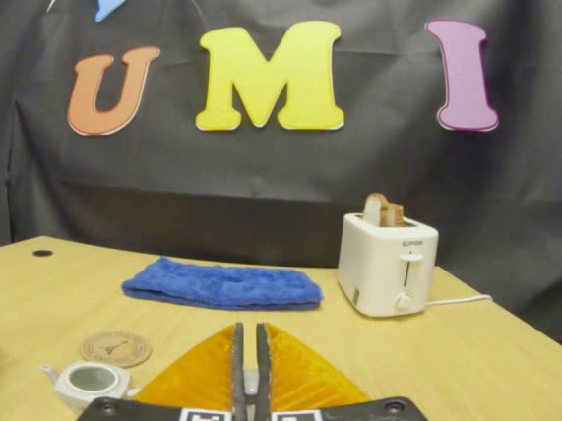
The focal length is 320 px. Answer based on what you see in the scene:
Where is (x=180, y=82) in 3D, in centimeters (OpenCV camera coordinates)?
(-25.4, -37.1, 71.9)

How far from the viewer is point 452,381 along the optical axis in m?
0.277

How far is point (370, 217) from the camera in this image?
57.9cm

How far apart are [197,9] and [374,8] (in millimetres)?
487

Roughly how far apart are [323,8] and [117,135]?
2.178ft

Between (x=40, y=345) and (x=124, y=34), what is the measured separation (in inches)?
37.49

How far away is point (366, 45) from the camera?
2.048 ft

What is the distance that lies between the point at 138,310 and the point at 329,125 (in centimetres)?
56.2

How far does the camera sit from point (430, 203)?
0.646 m

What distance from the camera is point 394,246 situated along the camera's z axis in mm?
440

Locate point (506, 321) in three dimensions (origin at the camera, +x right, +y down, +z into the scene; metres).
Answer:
(0.371, 0.213, 0.391)

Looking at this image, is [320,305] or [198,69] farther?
[198,69]

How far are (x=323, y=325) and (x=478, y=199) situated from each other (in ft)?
1.515

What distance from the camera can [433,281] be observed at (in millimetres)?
603

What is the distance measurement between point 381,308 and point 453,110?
475mm

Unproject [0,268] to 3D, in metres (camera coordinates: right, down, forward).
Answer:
(-0.612, 0.166, 0.484)

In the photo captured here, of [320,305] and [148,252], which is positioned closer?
[320,305]

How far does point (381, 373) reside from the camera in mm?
320

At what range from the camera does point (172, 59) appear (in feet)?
2.363

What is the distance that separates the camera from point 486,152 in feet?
1.901

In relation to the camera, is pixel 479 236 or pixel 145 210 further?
pixel 145 210
